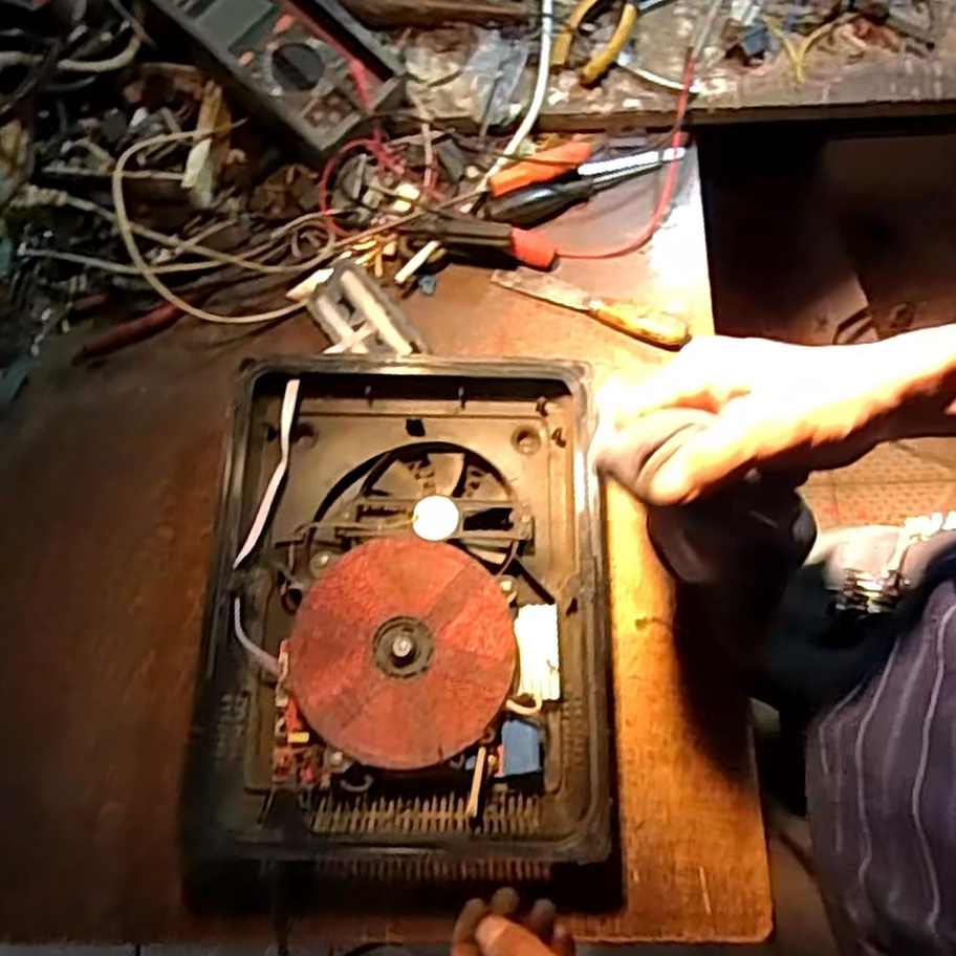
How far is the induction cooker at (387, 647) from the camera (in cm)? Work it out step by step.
Edges: (404, 359), (407, 883)
True size ≈ 35.9 cm
Size in the image = √((407 - 404)² + (883 - 359)²) = 524 px
Focal length ≈ 800 px
Distance from the camera = focal length · true size / size in the image = 800 · 35.9 / 524 = 54.8 cm
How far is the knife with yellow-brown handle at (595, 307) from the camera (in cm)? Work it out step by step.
Edges: (492, 276), (690, 338)
True size ≈ 16.8 cm
Size in the image = √((690 - 492)² + (338 - 276)²) = 207 px
Distance from the camera = focal length · true size / size in the image = 800 · 16.8 / 207 = 64.9 cm
